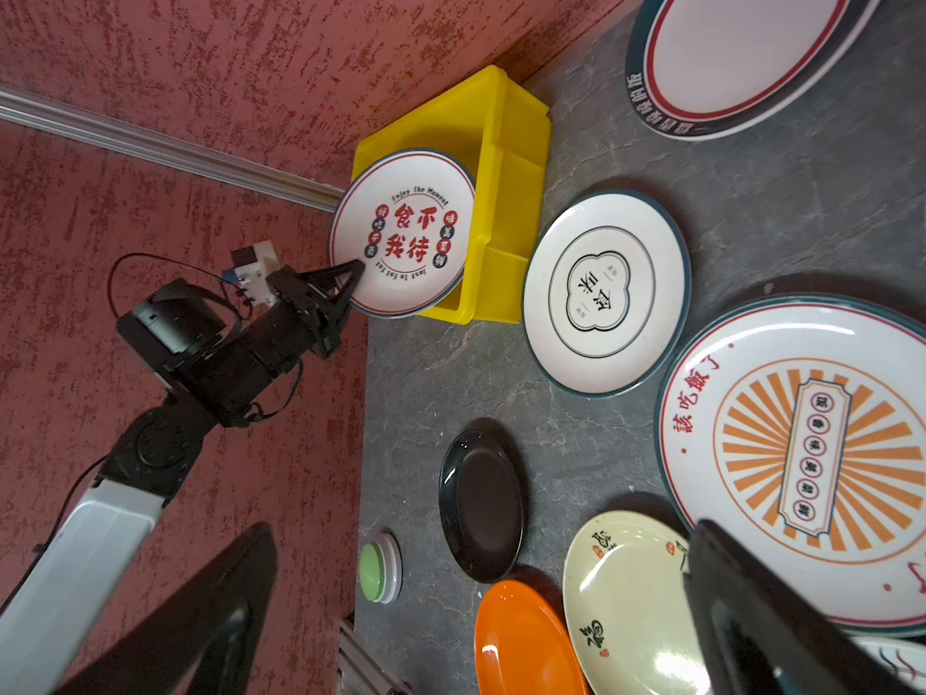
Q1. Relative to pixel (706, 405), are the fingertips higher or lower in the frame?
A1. Lower.

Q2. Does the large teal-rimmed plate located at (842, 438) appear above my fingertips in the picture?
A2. Yep.

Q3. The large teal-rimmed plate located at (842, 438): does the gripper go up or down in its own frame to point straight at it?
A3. Down.

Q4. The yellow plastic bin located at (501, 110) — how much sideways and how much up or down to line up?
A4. Right 1.2 inches, up 2.6 inches.

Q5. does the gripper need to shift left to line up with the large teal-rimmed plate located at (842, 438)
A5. Nope.

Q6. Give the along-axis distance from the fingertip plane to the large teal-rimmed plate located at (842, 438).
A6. About 5.1 inches.

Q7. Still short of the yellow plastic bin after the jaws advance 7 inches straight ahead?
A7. Yep.

